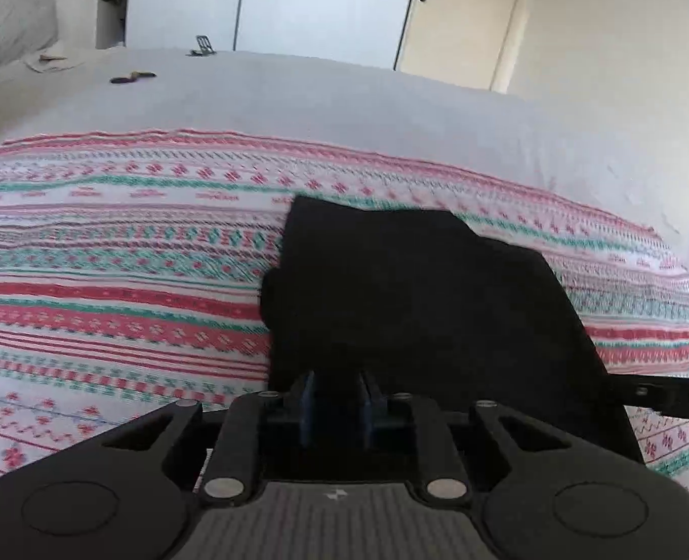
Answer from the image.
The image puts the spot at pixel column 18, row 281 at a depth of 21.1 centimeters.
By my estimate, the spot at pixel column 400, row 109 is 78.4 centimeters from the camera.
The spot at pixel column 54, row 257 lies at roughly 24.0 centimeters from the camera.
The spot at pixel column 178, row 287 is at a depth of 24.5 centimeters.
